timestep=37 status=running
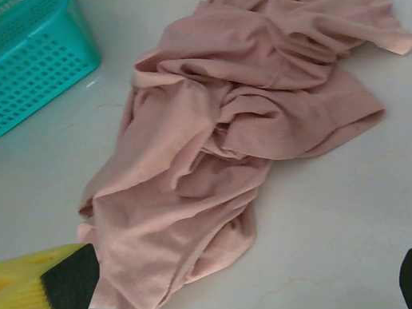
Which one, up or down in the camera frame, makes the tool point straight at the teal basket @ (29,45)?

up

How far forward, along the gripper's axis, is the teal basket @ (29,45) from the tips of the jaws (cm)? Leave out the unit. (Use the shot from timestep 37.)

29.7

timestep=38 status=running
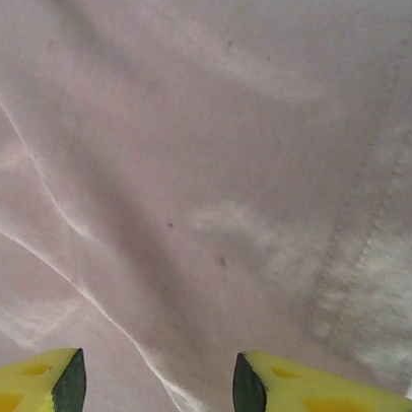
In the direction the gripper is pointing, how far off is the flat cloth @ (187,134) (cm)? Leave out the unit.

5.6

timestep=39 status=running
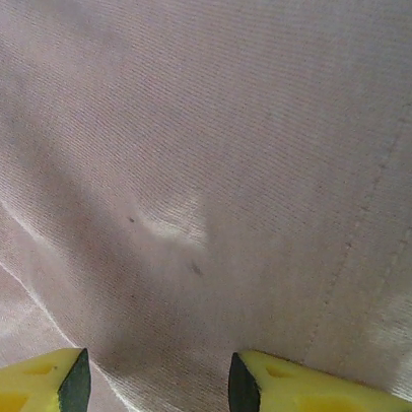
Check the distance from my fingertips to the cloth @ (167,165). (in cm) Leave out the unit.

4.8

